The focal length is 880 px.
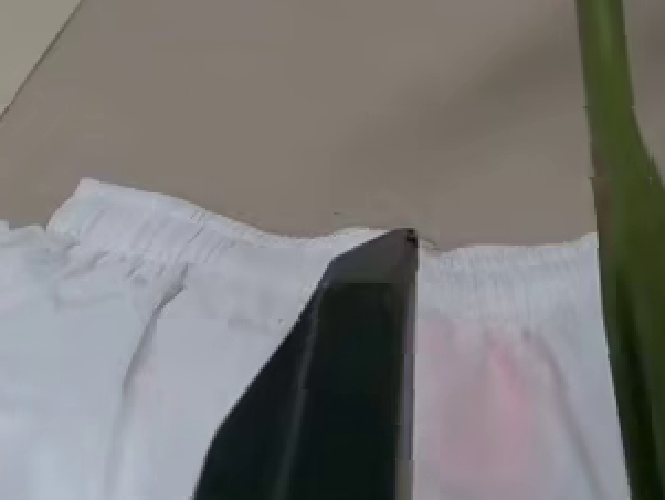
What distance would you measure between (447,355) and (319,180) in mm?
100

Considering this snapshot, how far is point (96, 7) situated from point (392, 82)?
158 mm

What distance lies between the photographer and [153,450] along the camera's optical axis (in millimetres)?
251

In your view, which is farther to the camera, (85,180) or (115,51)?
(115,51)

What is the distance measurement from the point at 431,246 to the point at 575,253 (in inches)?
2.01

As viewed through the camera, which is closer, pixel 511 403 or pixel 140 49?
pixel 511 403

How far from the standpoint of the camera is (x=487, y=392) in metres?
0.254

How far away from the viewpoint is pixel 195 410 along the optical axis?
25.6 centimetres

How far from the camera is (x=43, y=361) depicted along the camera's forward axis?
27.6cm

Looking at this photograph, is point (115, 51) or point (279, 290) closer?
point (279, 290)

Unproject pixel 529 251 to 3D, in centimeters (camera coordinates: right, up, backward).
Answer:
(6.7, -0.1, -29.1)

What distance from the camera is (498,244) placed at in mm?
304

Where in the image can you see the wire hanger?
[628,213]

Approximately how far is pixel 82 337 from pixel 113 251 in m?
0.032

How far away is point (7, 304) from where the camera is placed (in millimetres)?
290

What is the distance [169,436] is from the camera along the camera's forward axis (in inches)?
9.93

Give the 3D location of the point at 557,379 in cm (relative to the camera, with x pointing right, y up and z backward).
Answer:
(6.7, -3.9, -25.4)

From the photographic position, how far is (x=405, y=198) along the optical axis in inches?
12.75
